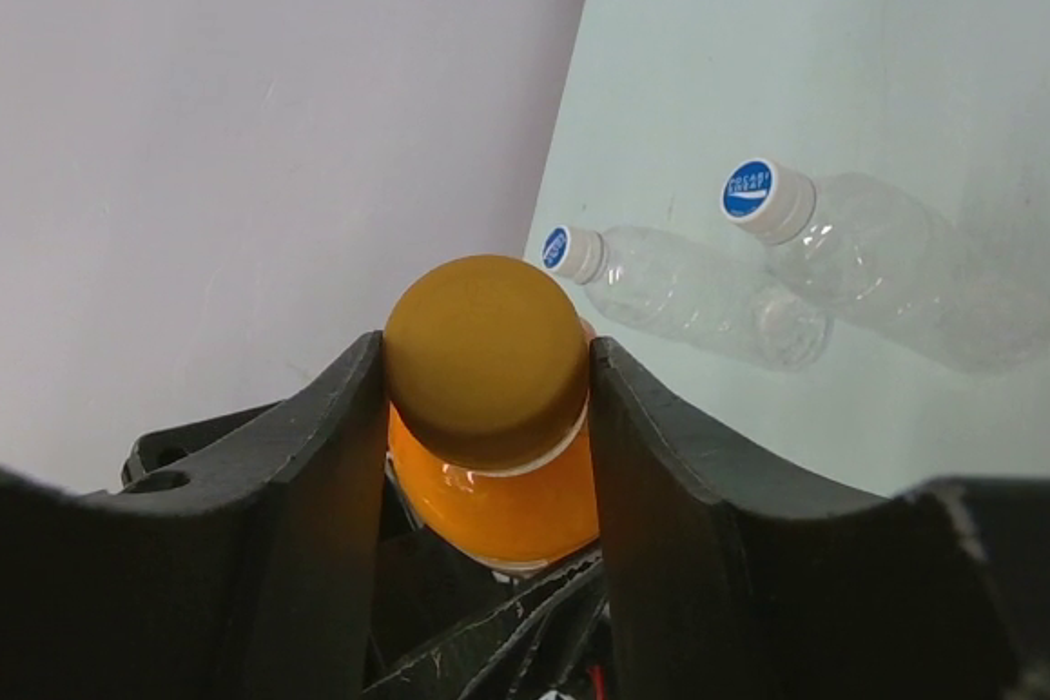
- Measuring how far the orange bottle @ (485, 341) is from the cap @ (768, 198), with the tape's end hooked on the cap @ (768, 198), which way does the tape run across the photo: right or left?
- Left.
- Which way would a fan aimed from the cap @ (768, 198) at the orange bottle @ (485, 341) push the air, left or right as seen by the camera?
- Left.
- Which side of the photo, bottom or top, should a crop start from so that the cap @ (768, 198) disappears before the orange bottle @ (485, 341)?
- Top.
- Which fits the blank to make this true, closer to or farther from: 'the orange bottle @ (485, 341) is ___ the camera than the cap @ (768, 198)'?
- Closer to.
